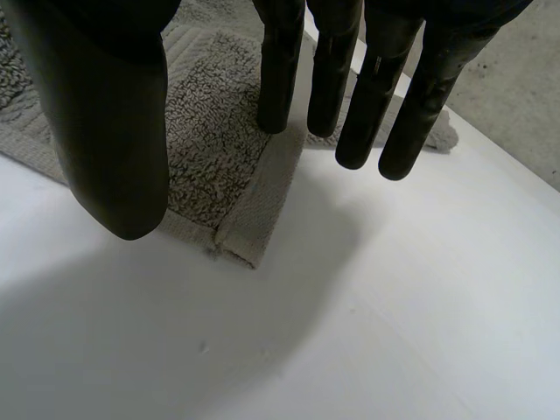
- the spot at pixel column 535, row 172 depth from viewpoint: 0.540 m.
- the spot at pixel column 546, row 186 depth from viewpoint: 0.511 m.
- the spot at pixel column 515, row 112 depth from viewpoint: 0.535 m.
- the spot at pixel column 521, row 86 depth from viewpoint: 0.521 m.
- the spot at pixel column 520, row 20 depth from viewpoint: 0.501 m.
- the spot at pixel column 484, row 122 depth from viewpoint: 0.562 m.
